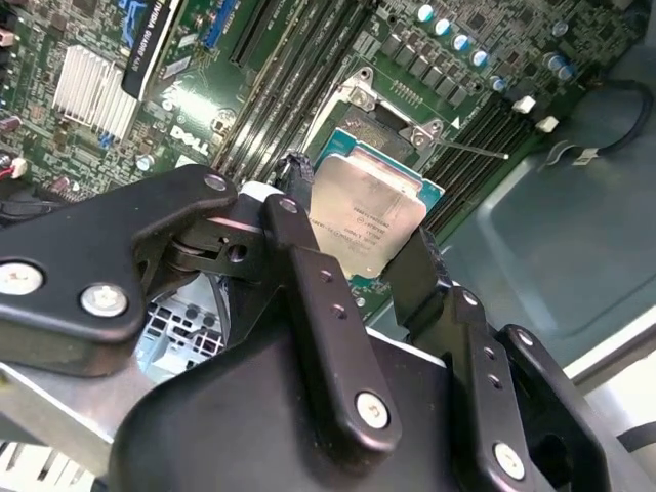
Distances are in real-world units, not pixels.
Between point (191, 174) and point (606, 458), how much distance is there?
0.12m

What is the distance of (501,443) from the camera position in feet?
0.23

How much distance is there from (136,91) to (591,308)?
0.23m

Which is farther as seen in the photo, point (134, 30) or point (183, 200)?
point (134, 30)

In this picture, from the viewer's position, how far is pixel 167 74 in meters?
0.20

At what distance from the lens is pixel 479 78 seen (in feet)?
0.80

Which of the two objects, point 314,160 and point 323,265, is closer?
point 323,265

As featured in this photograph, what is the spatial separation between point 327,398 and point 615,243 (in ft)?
0.58

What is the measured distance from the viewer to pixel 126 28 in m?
0.23

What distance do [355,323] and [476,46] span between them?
218 mm

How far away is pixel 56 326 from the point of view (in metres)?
0.06

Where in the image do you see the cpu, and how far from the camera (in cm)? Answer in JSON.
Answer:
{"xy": [368, 219], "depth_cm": 15.1}

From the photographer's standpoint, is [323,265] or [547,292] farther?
[547,292]

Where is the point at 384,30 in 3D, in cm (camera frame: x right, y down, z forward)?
(3.3, -12.2, 23.2)

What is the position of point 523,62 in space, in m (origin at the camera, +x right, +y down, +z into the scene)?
(0.117, -0.108, 0.239)

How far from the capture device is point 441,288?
0.13m

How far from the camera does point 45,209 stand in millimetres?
291

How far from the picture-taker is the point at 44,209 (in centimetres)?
29.1
